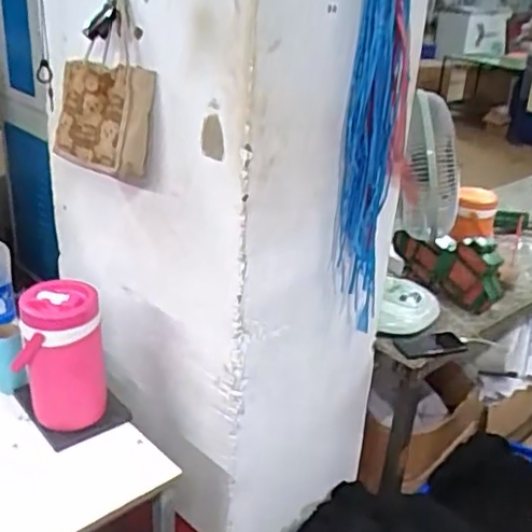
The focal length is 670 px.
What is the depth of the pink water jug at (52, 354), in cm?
121.7
